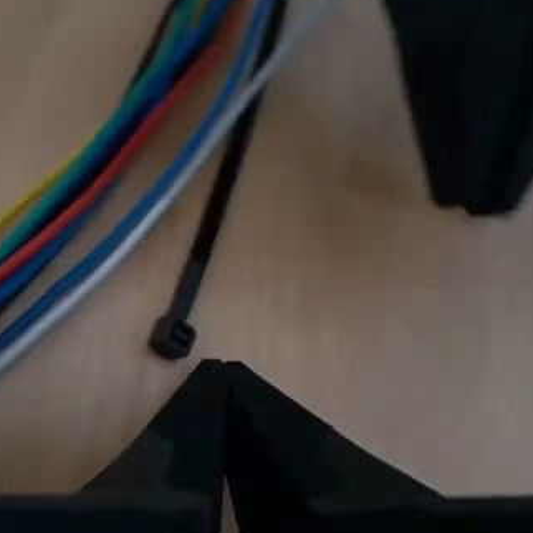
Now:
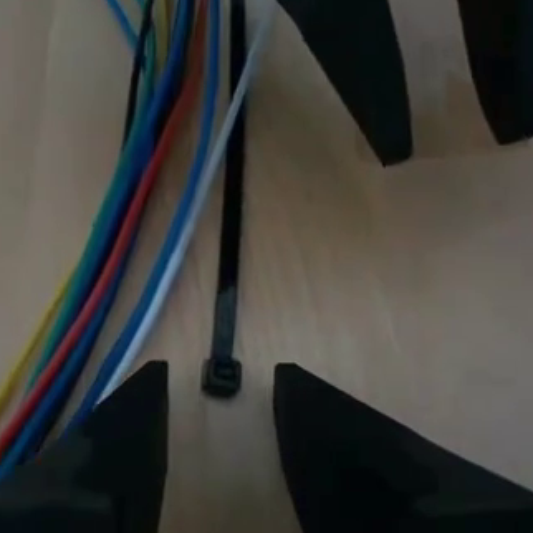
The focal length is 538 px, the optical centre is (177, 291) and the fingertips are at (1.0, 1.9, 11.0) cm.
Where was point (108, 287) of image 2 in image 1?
[86, 207]
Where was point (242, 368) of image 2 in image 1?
[196, 337]
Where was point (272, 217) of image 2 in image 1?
[259, 205]
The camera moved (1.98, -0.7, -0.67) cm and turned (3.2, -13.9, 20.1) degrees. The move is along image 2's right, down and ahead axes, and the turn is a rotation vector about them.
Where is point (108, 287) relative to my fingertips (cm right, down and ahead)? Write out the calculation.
Same point in image 1: (86, 207)
Lens distortion: small
Without the rotation = (86, 207) rotated by (-3.2, 13.9, -20.1) degrees = (197, 251)
Parallax in x = 197 - 108 = 89 px
Pixels from centre = 197 - 177 = 20 px
Depth = (focal length * move right - pixels from centre * move ahead) / parallax = (538 * 1.98 - 20 * (-0.67)) / 89 = (1065.24 - (-13.4)) / 89 = 1078.64 / 89 = 12.1 cm
Right of the camera = (x - centre x) * depth / focal length = (108 - 177) * 12.1 / 538 = -1.6 cm
Down from the camera = (y - centre y) * depth / focal length = (287 - 291) * 12.1 / 538 = -0.1 cm
From the fingertips = (right, down, depth) - fingertips = (-1.6, -0.1, 12.1) - (1.0, 1.9, 11.0) = (-2.6, -2.0, 1.1) cm
Between the fingers? no
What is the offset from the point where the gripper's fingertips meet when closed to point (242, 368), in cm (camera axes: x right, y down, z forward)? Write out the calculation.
Same point in image 1: (196, 337)
Lens distortion: small
Without the rotation = (196, 337) rotated by (-3.2, 13.9, -20.1) degrees = (349, 336)
Parallax in x = 349 - 242 = 107 px
Pixels from centre = 349 - 177 = 172 px
Depth = (focal length * move right - pixels from centre * move ahead) / parallax = (538 * 1.98 - 172 * (-0.67)) / 107 = (1065.24 - (-115.24)) / 107 = 1180.48 / 107 = 11.0 cm
Right of the camera = (x - centre x) * depth / focal length = (242 - 177) * 11.0 / 538 = 1.3 cm
Down from the camera = (y - centre y) * depth / focal length = (368 - 291) * 11.0 / 538 = 1.6 cm
From the fingertips = (right, down, depth) - fingertips = (1.3, 1.6, 11.0) - (1.0, 1.9, 11.0) = (0.3, -0.3, 0.0) cm
Between the fingers? yes
